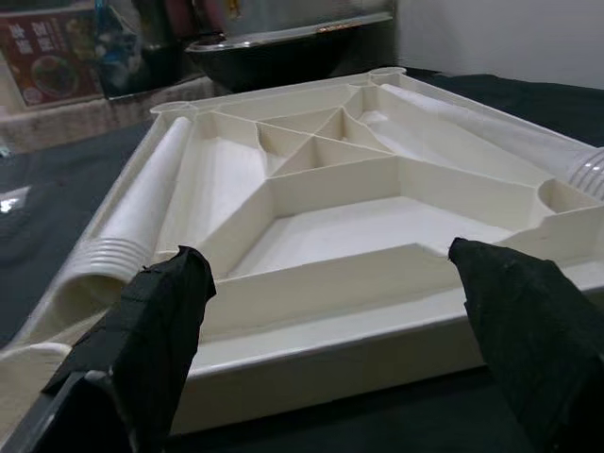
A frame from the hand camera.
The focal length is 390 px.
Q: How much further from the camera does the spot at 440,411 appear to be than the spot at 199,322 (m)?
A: 0.045 metres
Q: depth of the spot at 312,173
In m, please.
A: 0.261 metres
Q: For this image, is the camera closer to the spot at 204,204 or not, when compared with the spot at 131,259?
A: no
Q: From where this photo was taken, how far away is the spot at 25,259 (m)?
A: 0.270 metres
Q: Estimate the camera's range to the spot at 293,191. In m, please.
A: 0.262 metres
